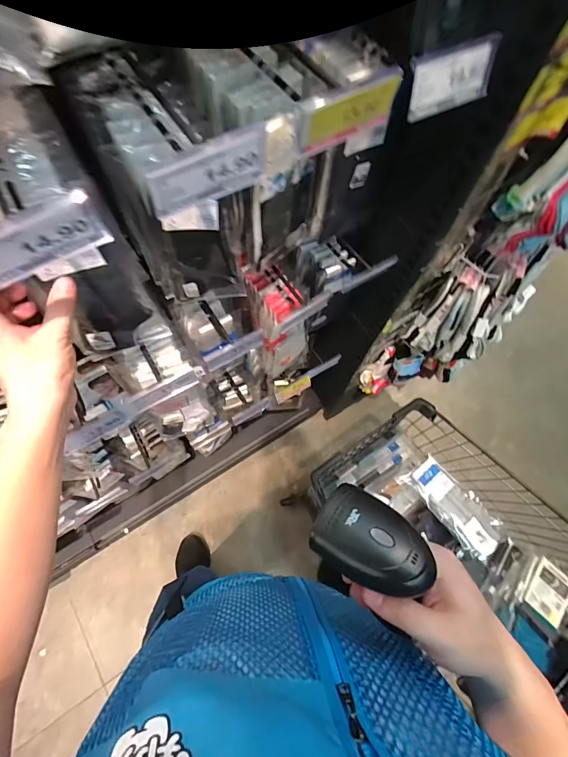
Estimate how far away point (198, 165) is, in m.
0.28
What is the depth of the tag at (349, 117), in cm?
31.3
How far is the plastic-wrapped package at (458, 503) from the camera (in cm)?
82.4
